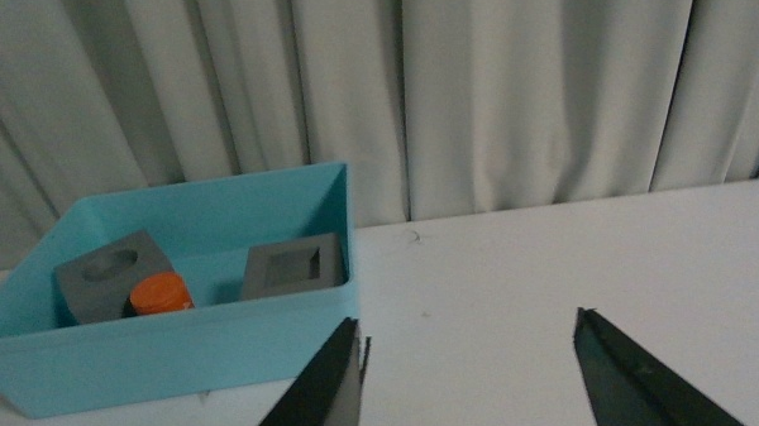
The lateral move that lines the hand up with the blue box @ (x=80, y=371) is 28.6 centimetres to the left.
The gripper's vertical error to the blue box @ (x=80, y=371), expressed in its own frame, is 26.2 centimetres down.
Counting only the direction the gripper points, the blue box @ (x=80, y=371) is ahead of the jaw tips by 22.4 centimetres.
